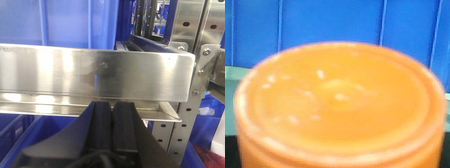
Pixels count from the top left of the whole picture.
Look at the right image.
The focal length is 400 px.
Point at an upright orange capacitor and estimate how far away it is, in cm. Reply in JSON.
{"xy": [341, 112], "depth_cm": 8.0}
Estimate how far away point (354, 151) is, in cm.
7.1
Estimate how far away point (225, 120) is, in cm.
43.6
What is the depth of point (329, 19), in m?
0.530
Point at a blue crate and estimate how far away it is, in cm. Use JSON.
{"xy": [342, 7], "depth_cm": 52.2}
